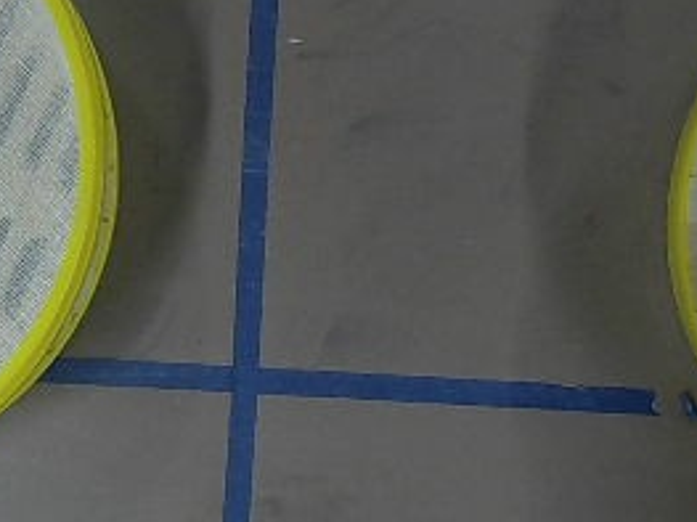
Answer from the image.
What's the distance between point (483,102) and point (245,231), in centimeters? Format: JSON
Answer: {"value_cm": 9.9}
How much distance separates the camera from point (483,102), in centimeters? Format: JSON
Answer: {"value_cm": 45.7}
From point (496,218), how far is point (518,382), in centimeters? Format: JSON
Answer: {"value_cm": 6.1}
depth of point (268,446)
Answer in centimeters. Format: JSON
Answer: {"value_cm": 45.0}
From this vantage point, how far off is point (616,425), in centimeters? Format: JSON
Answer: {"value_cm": 46.1}
